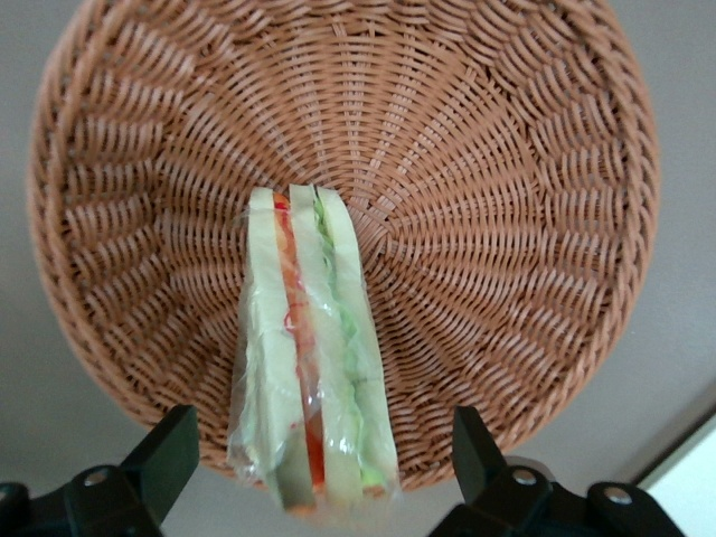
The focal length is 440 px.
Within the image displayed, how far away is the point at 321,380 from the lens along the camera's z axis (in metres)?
0.163

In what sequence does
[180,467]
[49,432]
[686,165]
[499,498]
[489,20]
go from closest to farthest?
[499,498]
[180,467]
[489,20]
[686,165]
[49,432]

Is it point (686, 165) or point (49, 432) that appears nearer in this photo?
point (686, 165)

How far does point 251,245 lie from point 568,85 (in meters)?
0.167

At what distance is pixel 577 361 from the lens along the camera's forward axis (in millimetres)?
228

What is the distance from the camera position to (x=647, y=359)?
28.7cm

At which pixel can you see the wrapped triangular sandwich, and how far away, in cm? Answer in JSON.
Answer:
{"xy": [314, 369], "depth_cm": 16.6}

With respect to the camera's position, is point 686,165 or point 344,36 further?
point 686,165

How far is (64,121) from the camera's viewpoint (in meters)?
0.187

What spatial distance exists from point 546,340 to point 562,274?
38 millimetres

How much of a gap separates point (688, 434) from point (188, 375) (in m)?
0.340

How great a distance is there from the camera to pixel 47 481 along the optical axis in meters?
0.292

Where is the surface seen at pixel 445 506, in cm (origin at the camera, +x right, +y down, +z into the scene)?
(6.2, 16.9, 31.4)

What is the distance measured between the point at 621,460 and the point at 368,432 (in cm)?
24.9

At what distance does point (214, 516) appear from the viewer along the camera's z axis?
1.006 ft

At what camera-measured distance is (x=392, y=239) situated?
250 millimetres

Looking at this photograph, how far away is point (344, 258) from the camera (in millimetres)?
205

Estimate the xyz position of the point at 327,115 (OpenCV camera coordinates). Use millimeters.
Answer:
(-18, -84, 229)
